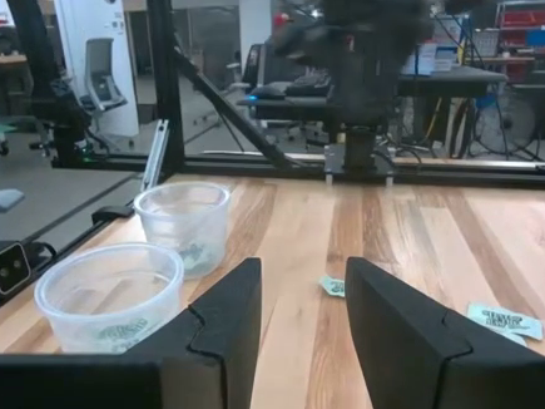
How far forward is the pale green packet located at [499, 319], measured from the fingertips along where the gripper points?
The pale green packet located at [499, 319] is 21.9 centimetres ahead.

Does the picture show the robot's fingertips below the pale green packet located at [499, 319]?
No.

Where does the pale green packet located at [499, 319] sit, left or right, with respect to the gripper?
The pale green packet located at [499, 319]? right.

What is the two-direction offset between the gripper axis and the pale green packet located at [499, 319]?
The sideways and vertical offset from the gripper's axis to the pale green packet located at [499, 319] is 20.8 centimetres to the right and 17.9 centimetres down.

